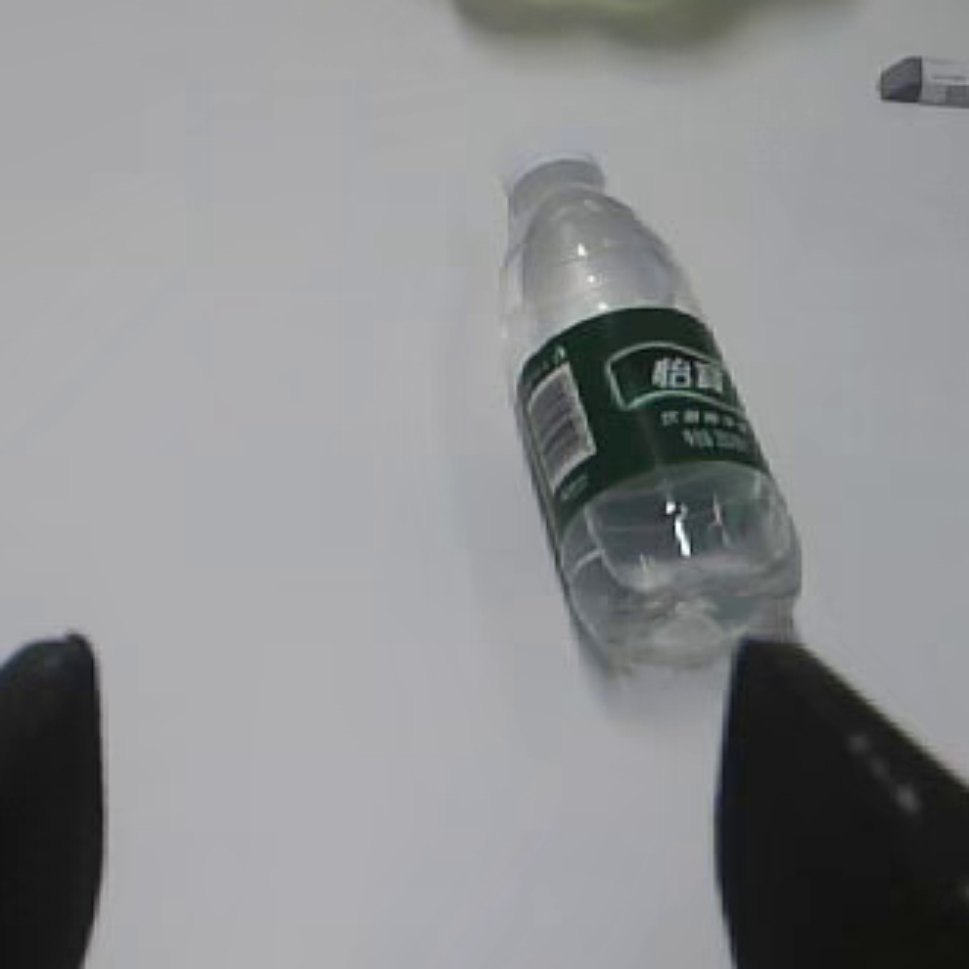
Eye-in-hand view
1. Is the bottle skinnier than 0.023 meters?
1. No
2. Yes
1
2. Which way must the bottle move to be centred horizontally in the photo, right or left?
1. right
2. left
2
